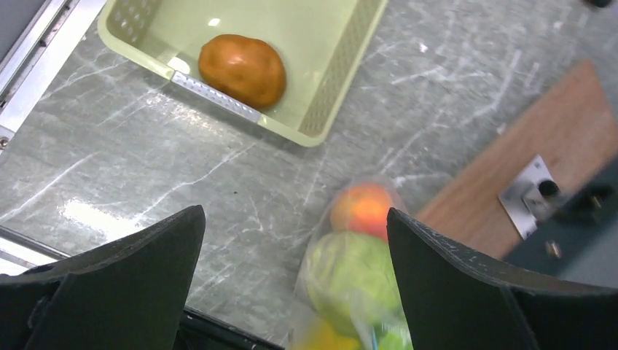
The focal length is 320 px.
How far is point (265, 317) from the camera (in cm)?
38.9
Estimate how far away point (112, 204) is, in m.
0.331
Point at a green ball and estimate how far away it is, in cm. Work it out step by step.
Location: (353, 291)
Opposite edges: (338, 231), (359, 322)
Apparent size = sqrt((359 - 338)^2 + (322 - 231)^2) = 93 px
True size: about 7.6 cm
Distance = focal length * true size / apparent size = 320 * 7.6 / 93 = 26.2 cm
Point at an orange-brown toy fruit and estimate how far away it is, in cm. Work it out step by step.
Location: (239, 62)
Opposite edges: (202, 46), (285, 88)
Apparent size = sqrt((285 - 202)^2 + (88 - 46)^2) = 93 px
True size: about 8.9 cm
Distance = focal length * true size / apparent size = 320 * 8.9 / 93 = 30.6 cm
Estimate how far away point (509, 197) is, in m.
0.468
